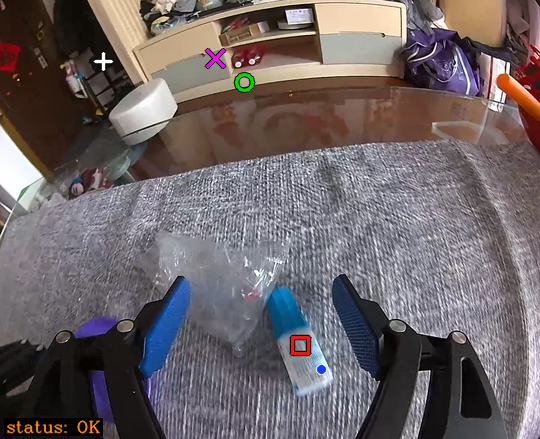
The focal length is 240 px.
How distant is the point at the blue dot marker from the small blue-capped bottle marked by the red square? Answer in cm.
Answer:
1.6 cm
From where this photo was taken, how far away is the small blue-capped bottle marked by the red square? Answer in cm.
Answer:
9.7 cm
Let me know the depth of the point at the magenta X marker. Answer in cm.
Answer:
101.9 cm
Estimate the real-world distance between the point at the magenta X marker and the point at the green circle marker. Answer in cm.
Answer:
21.8 cm
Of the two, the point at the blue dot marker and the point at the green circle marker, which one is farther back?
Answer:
the point at the green circle marker
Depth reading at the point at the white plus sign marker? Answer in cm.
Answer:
112.9 cm
